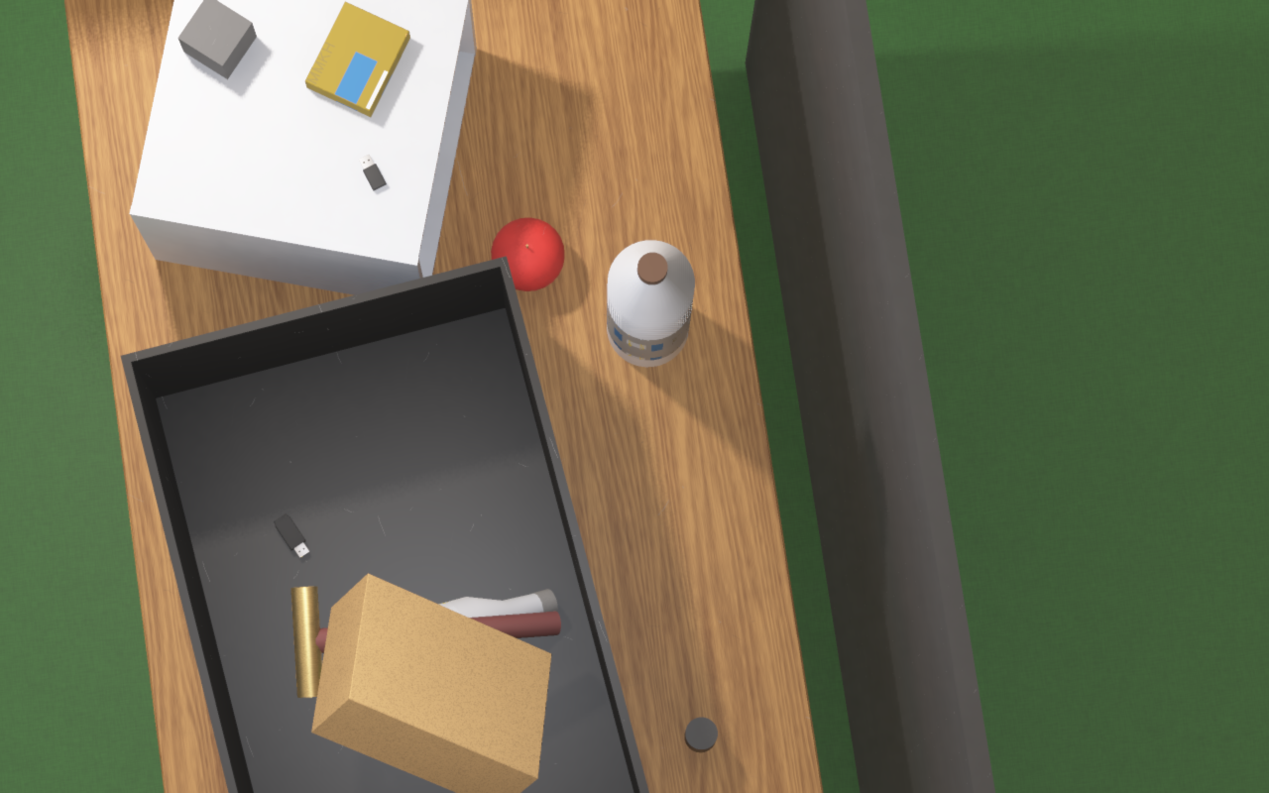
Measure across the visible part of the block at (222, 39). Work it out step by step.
Actual size ≈ 6.5 cm
Opposite edges: (191, 19), (244, 54)
Size in the image = √((244 − 191)² + (54 − 19)²) = 64 px
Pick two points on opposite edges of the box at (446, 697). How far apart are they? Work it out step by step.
Actual size ≈ 23.1 cm
Opposite edges: (326, 647), (542, 737)
Size in the image = √((542 − 326)² + (737 − 647)²) = 234 px
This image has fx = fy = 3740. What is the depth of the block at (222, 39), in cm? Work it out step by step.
Depth = focal length × actual size ÷ size in the image = 3740 × 6.5 ÷ 64 = 379.8 cm
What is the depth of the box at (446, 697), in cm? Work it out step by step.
Depth = focal length × actual size ÷ size in the image = 3740 × 23.1 ÷ 234 = 369.2 cm
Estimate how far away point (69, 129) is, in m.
4.912
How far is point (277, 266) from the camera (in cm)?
390.3
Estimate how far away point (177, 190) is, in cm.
377.5
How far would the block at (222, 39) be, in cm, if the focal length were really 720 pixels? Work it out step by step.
Depth = focal length × actual size ÷ size in the image = 720 × 6.5 ÷ 64 = 73.1 cm
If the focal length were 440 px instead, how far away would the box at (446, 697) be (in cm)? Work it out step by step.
Depth = focal length × actual size ÷ size in the image = 440 × 23.1 ÷ 234 = 43.4 cm
